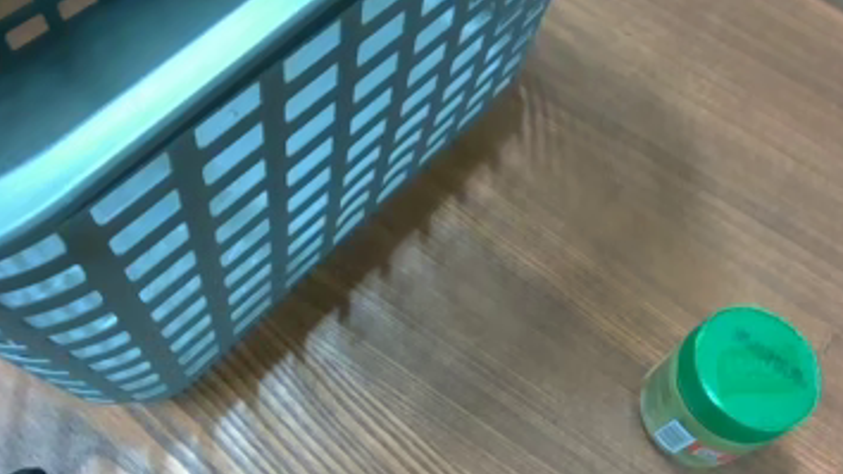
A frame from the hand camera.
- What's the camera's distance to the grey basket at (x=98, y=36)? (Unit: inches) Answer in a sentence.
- The range from the camera to the grey basket at (x=98, y=36) is 20.1 inches.
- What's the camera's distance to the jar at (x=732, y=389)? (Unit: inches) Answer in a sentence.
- The range from the camera to the jar at (x=732, y=389) is 14.7 inches.
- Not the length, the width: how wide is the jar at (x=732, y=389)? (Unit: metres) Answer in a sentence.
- In reality, the jar at (x=732, y=389) is 0.061 metres wide.
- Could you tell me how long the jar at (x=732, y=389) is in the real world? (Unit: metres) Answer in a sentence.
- The length of the jar at (x=732, y=389) is about 0.099 metres.
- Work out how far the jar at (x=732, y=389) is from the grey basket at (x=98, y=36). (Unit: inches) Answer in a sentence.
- In the real scene, the jar at (x=732, y=389) and the grey basket at (x=98, y=36) are separated by 17.5 inches, point to point.
